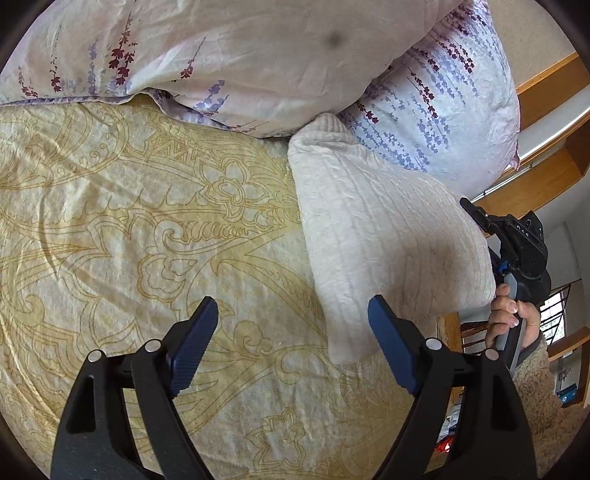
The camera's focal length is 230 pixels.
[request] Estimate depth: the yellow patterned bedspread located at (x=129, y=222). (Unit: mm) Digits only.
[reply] 119
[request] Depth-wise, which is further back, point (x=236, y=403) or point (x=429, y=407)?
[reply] point (x=236, y=403)
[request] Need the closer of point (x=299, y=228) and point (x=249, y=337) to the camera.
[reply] point (x=249, y=337)
